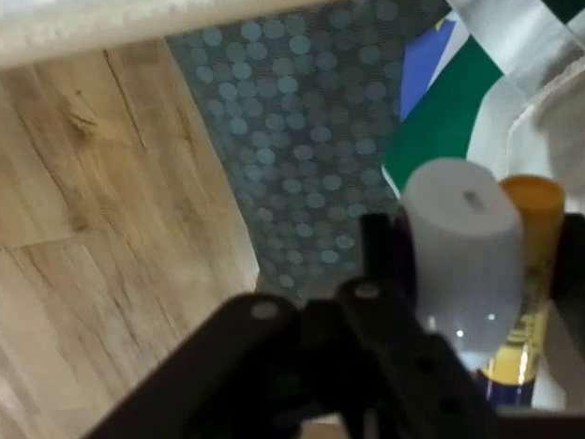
<question>how far the surface at 112,397 from the dotted chair seat near 301,127
Use cm. A rough figure will do.</question>
<answer>104</answer>
<question>What's the camera's distance to the dotted chair seat near 301,127? Use cm. A rough figure will do.</question>
<answer>49</answer>
<question>Check whether the distance from the camera to the surface at 402,115 exceeds 20 centimeters.</question>
<answer>Yes</answer>
<question>Estimate the camera's range to the surface at 15,193. Use cm. A rough figure will do.</question>
<answer>114</answer>
